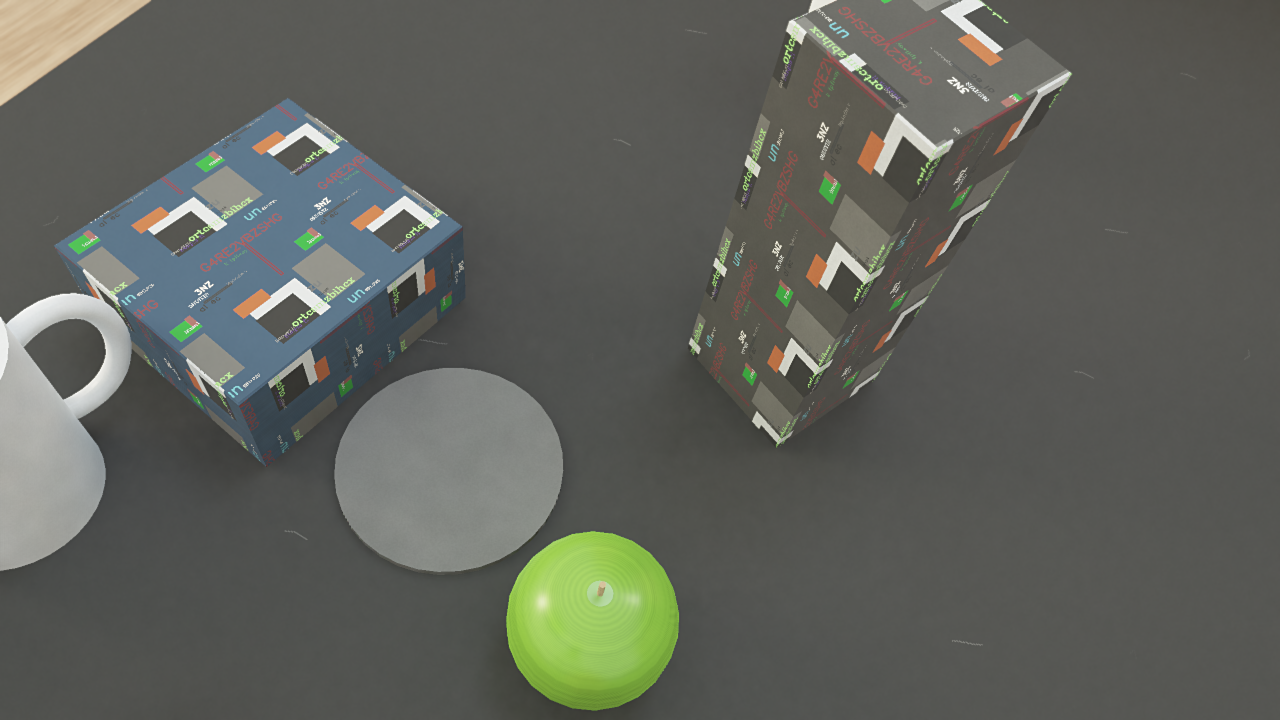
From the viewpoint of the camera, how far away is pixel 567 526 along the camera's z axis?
0.451 m

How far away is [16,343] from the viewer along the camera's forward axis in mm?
361

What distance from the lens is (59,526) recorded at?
408mm

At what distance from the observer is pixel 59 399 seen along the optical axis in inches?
15.64

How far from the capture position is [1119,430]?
1.702 ft

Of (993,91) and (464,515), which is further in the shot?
(464,515)

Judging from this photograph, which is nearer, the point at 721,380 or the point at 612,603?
the point at 612,603

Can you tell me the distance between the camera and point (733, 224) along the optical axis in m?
0.421

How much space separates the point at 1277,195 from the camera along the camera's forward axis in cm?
63.2

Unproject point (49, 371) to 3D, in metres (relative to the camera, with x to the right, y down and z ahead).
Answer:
(-0.278, 0.005, 0.459)

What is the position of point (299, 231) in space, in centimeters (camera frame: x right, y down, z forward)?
(-15.6, -5.9, 44.7)

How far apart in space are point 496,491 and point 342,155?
18.0 cm

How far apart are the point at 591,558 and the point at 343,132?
1.032 feet

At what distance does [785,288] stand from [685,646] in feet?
0.532

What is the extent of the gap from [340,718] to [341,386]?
0.148m

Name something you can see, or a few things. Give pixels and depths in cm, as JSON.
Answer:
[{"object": "coaster", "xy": [448, 471], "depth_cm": 45.4}, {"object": "mug", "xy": [50, 432], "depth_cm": 38.1}]

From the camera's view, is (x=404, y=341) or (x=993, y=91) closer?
(x=993, y=91)

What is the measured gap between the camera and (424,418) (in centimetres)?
46.6
